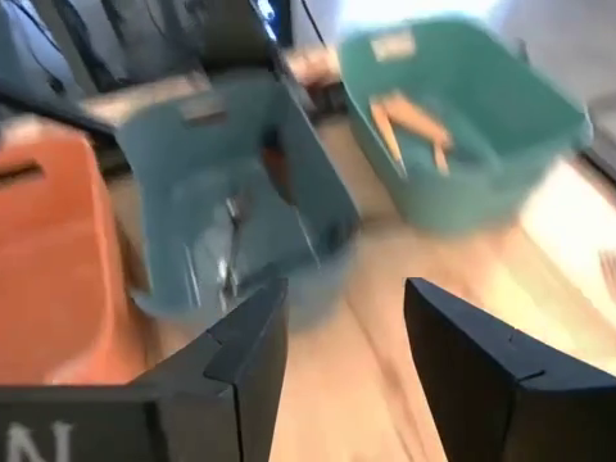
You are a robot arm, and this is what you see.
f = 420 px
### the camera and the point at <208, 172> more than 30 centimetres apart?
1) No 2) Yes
2

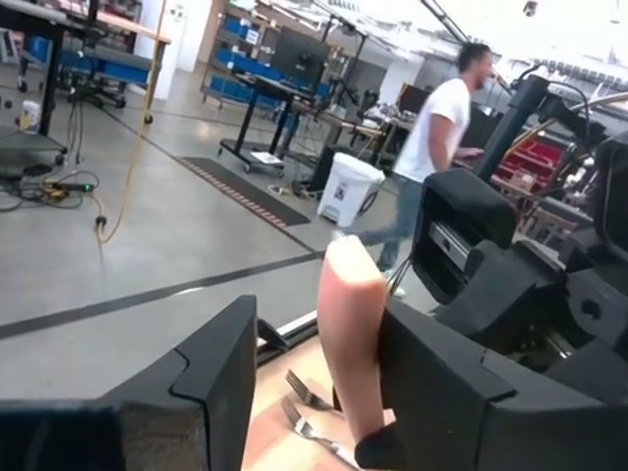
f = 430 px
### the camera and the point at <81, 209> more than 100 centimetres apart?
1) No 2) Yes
2

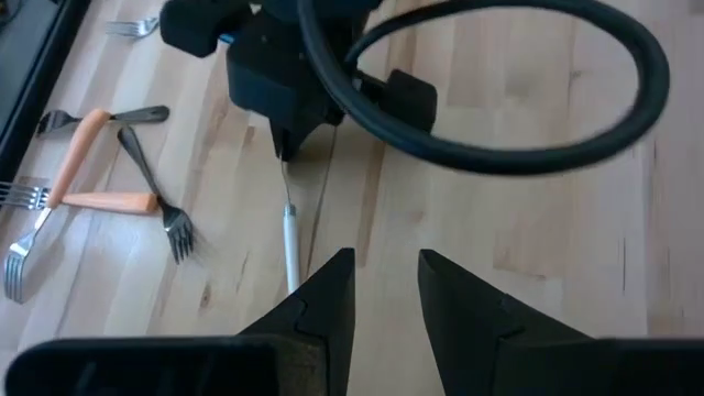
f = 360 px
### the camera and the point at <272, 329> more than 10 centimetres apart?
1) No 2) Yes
1

